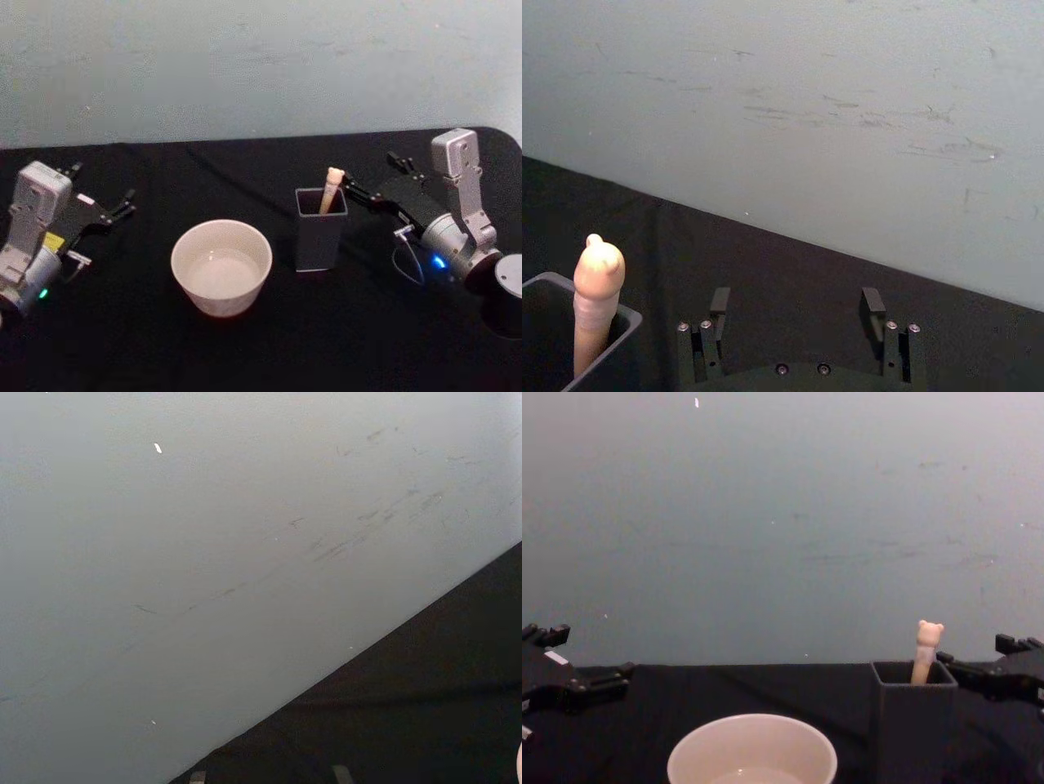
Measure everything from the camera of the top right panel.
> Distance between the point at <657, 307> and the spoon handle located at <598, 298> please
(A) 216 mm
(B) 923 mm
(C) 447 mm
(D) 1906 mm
A
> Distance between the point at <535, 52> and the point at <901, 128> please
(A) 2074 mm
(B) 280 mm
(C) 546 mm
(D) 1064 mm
C
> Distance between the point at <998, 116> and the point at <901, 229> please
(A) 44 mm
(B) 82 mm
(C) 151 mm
C
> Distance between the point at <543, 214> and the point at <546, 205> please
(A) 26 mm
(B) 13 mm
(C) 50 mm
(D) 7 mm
A
